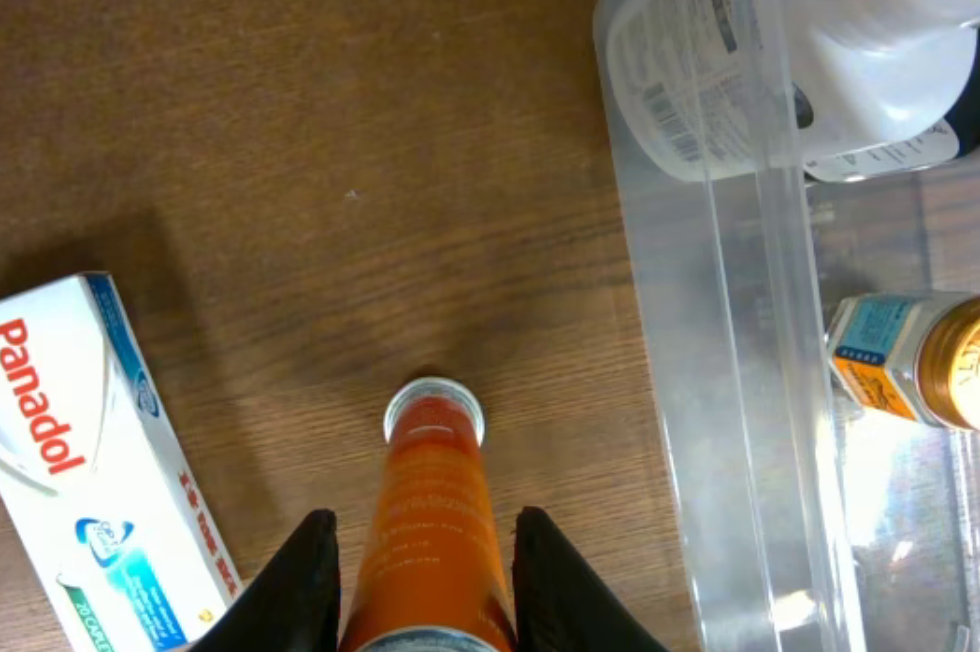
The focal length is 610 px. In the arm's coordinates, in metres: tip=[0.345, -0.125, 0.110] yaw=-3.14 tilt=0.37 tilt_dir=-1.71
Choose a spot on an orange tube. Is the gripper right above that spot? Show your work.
Orange tube: pixel (429, 600)
Going straight down, the gripper lands at: (428, 542)
Gap right in the image ≈ -0.001 m
Gap up in the image ≈ -0.001 m
Image right, in the arm's axes = (cos(yaw), sin(yaw)) = (cos(-3.14), sin(-3.14)) = (-1.000, -0.002)
Image up, in the arm's axes = (-sin(yaw), cos(yaw)) = (0.002, -1.000)
Move = gap right × image right + gap up × image up = -0.001 × (-1.000, -0.002) + (-0.001) × (0.002, -1.000) = (0.001, 0.001) m
Target = tip + move = (0.345, -0.125) + (0.001, 0.001) = (0.346, -0.124) m
Length of the move = √(0.001² + 0.001²) = 0.001 m
Lined up (within 0.02 m)? 0.001 < 0.02, so yes
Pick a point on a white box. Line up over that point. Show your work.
White box: pixel (40, 365)
Going straight down, the gripper lands at: (428, 542)
Gap right in the image ≈ -0.112 m
Gap up in the image ≈ 0.014 m
Image right, in the arm's axes = (cos(yaw), sin(yaw)) = (cos(-3.14), sin(-3.14)) = (-1.000, -0.002)
Image up, in the arm's axes = (-sin(yaw), cos(yaw)) = (0.002, -1.000)
Move = gap right × image right + gap up × image up = -0.112 × (-1.000, -0.002) + 0.014 × (0.002, -1.000) = (0.112, -0.014) m
Target = tip + move = (0.345, -0.125) + (0.112, -0.014) = (0.457, -0.139) m
Length of the move = √(0.112² + (-0.014)²) = 0.113 m
Lined up before moving (within 0.02 m)? 0.113 ≥ 0.02, so no
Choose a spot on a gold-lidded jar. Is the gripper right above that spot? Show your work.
Gold-lidded jar: pixel (975, 354)
Going straight down, the gripper lands at: (428, 542)
Gap right in the image ≈ 0.156 m
Gap up in the image ≈ 0.022 m
Image right, in the arm's axes = (cos(yaw), sin(yaw)) = (cos(-3.14), sin(-3.14)) = (-1.000, -0.002)
Image up, in the arm's axes = (-sin(yaw), cos(yaw)) = (0.002, -1.000)
Move = gap right × image right + gap up × image up = 0.156 × (-1.000, -0.002) + 0.022 × (0.002, -1.000) = (-0.156, -0.022) m
Target = tip + move = (0.345, -0.125) + (-0.156, -0.022) = (0.189, -0.147) m
Length of the move = √((-0.156)² + (-0.022)²) = 0.158 m
Lined up (within 0.02 m)? 0.158 ≥ 0.02, so no
